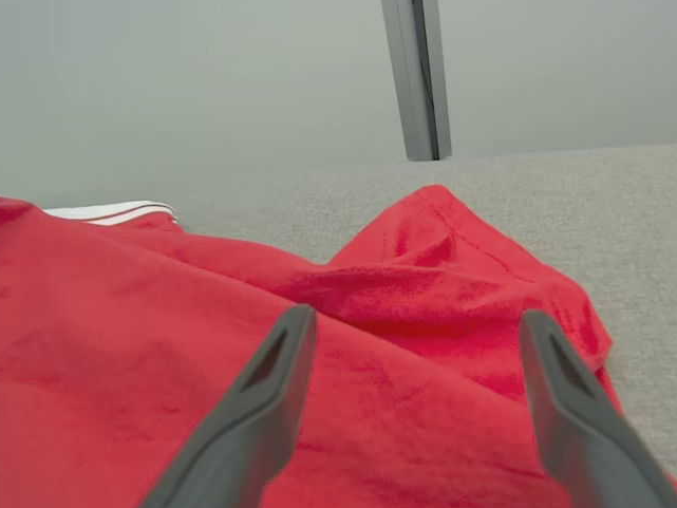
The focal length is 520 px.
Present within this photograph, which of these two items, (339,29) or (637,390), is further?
(339,29)

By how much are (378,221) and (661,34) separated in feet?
1.58

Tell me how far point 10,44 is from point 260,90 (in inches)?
14.14

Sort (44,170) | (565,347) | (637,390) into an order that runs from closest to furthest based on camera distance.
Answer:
(565,347)
(637,390)
(44,170)

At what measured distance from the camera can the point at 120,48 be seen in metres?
0.75

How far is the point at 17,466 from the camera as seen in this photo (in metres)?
0.21

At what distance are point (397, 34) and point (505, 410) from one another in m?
0.58

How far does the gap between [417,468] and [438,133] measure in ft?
1.95

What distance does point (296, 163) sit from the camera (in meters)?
0.76

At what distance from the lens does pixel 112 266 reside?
281mm

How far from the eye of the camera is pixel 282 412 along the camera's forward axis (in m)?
0.08

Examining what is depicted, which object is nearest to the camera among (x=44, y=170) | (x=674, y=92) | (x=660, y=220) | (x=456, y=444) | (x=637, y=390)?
(x=456, y=444)

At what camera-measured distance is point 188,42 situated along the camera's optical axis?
2.347 ft

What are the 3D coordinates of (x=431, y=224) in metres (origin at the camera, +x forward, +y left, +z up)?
(0.270, -0.049, 0.016)

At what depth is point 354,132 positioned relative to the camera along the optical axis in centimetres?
71.7

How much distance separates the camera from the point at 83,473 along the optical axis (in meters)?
0.20

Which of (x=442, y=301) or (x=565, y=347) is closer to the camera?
(x=565, y=347)

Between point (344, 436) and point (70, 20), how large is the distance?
30.21 inches

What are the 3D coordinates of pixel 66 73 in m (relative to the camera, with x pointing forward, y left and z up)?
(0.792, 0.371, 0.248)

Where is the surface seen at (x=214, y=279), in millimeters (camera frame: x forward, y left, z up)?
(236, 53, -11)

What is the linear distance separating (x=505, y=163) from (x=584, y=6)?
309 millimetres

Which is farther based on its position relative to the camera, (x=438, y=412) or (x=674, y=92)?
(x=674, y=92)

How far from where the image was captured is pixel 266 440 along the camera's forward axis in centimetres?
7.9
